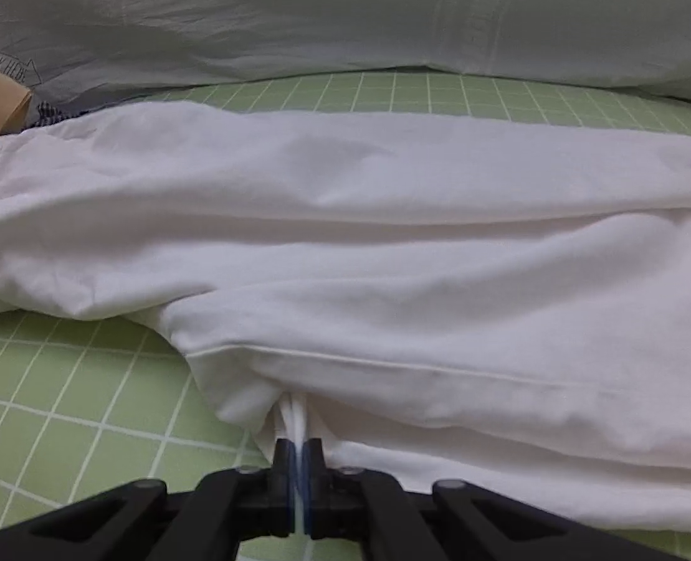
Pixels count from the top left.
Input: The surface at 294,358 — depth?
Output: approx. 0.148 m
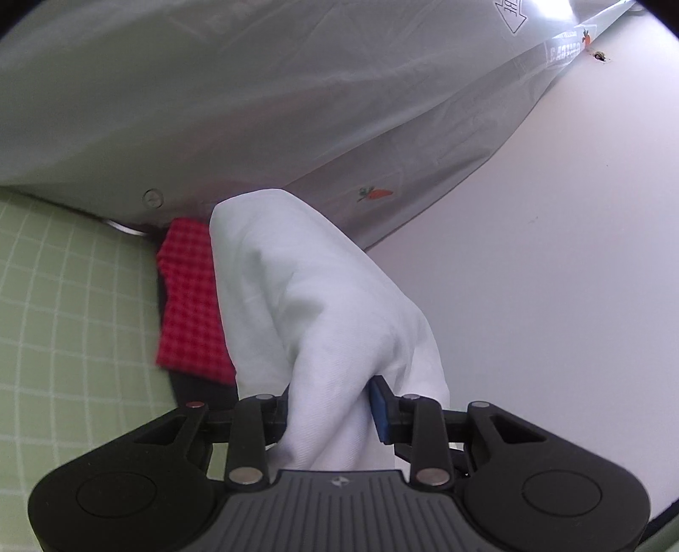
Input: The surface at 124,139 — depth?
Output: approx. 0.251 m
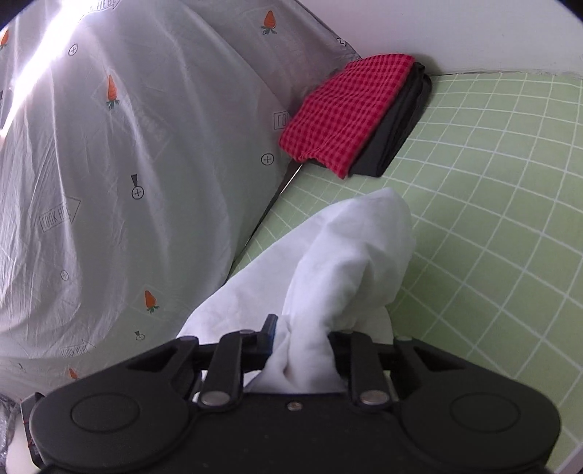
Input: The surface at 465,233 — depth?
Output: approx. 0.226 m
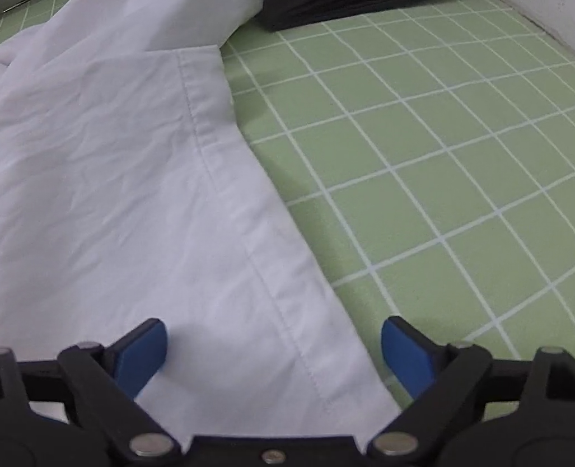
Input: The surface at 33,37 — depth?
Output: approx. 0.266 m
